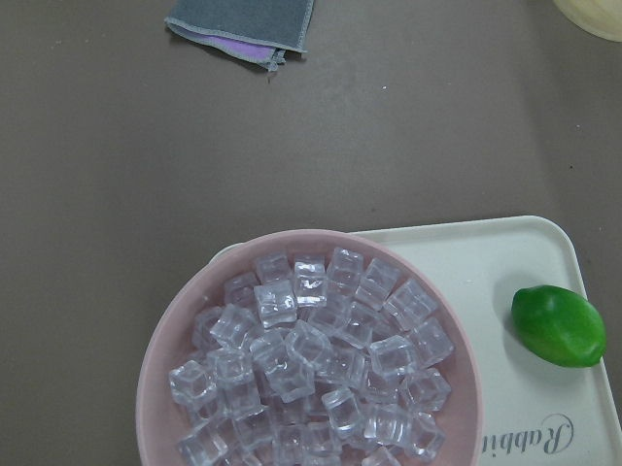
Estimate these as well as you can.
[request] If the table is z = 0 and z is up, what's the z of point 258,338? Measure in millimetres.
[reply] 70 millimetres.
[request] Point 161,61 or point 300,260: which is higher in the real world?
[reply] Point 300,260.
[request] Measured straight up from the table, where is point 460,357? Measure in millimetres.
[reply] 88 millimetres.
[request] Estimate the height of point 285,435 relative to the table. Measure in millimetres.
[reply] 46 millimetres.
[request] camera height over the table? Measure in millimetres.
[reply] 373 millimetres.
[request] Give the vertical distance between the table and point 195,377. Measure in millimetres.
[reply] 68 millimetres.
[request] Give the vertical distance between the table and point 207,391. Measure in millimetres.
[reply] 65 millimetres.
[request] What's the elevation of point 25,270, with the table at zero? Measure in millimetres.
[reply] 0 millimetres.
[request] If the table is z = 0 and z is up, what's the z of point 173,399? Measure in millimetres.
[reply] 62 millimetres.
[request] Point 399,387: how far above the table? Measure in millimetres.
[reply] 64 millimetres.
